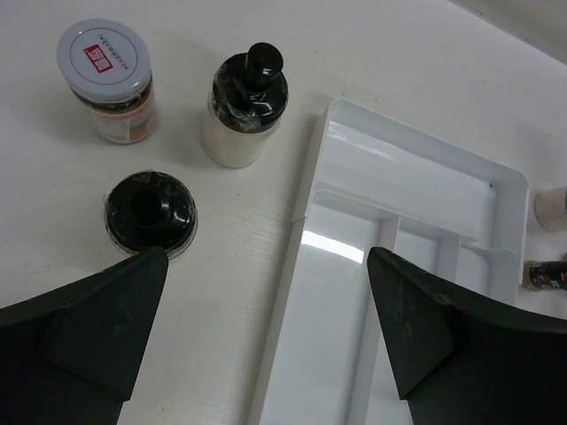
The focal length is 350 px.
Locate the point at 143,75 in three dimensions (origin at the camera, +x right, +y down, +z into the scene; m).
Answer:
(-0.098, -0.104, 0.252)

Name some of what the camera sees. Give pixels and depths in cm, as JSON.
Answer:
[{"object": "tray", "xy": [407, 159], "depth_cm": 41.6}]

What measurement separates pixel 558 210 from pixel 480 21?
288 millimetres

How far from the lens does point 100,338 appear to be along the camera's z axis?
0.097 metres

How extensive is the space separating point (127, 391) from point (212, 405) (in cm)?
23.2

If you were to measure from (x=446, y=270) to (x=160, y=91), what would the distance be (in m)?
0.363

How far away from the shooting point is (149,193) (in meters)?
0.201

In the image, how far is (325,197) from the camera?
14.00 inches

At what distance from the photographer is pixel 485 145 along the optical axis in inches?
18.04

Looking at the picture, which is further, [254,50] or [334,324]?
[334,324]

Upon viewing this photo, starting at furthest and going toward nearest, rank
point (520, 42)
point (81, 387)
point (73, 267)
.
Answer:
1. point (520, 42)
2. point (73, 267)
3. point (81, 387)

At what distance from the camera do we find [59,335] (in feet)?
0.260

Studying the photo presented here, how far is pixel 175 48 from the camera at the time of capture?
360 mm

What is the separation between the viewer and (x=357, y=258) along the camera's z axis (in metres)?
0.375

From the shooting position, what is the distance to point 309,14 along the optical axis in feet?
1.358

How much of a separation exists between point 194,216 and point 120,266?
0.120 m

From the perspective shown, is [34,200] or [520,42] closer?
[34,200]

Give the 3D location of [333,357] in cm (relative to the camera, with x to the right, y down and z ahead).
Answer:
(5.8, 14.3, 35.1)
